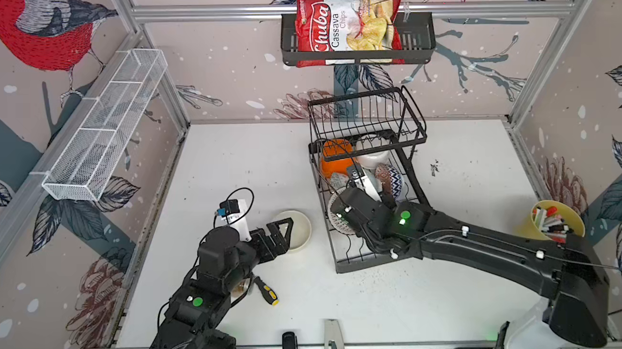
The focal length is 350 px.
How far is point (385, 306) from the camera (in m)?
0.83
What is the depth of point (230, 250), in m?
0.59
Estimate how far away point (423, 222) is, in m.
0.54
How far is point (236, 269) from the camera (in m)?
0.62
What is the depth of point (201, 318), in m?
0.55
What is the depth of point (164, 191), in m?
1.11
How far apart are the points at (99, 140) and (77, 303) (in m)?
0.36
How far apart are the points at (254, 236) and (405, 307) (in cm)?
41.8
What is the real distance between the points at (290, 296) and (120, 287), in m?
0.46
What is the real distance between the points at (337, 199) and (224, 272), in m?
0.23
